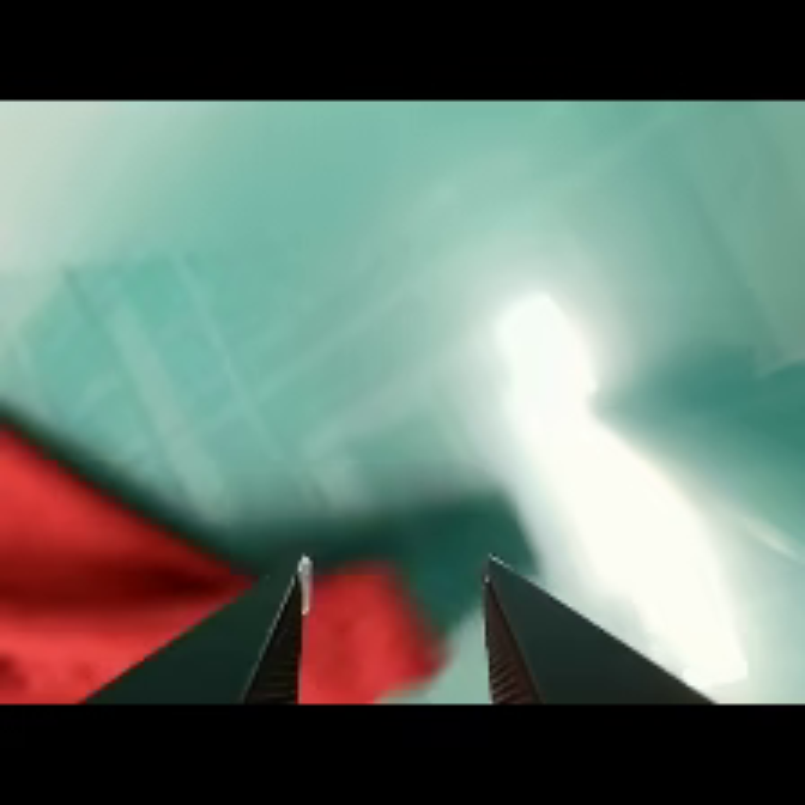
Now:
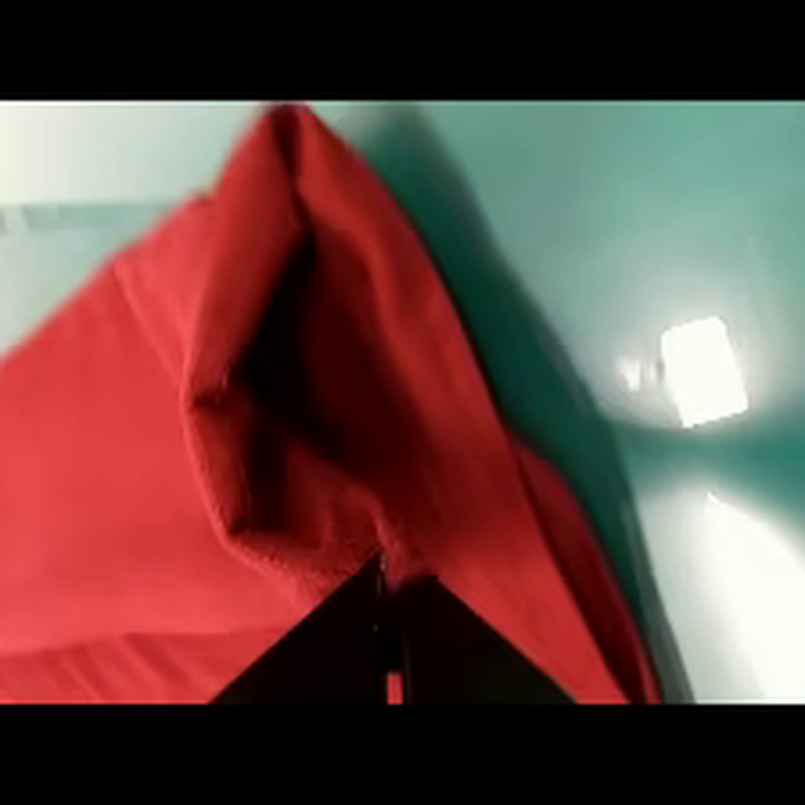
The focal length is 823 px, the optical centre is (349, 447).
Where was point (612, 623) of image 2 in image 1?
out of view
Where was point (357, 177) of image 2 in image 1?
out of view
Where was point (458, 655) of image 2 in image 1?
on the gripper
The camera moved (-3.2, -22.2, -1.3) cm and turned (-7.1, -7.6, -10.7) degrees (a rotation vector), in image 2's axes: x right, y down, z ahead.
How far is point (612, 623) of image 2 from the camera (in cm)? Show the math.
Same point in image 1: out of view, so can't triangulate
Depth by eye: about 19.2 cm
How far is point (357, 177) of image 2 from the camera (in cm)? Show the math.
Same point in image 1: out of view, so can't triangulate
Depth by eye: about 20.0 cm
